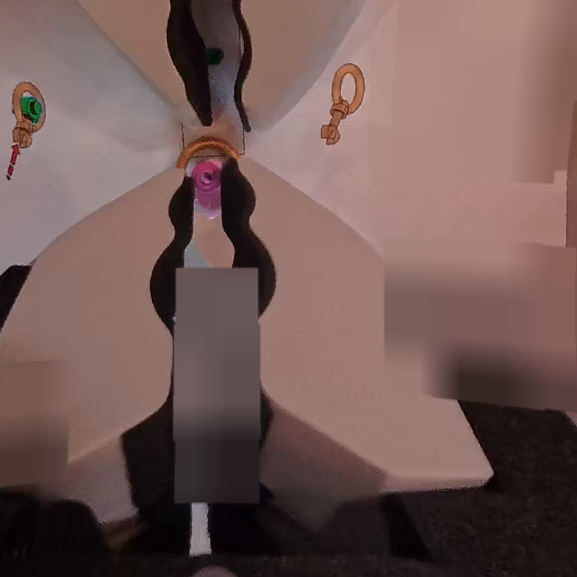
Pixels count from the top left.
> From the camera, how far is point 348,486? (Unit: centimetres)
7.0 centimetres.
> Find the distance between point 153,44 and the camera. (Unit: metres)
0.113 metres.
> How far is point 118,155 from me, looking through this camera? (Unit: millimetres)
149 millimetres.
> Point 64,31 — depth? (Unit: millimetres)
137 millimetres.
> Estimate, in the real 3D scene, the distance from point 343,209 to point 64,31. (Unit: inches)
3.6 inches.
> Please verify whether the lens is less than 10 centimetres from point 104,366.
Yes.
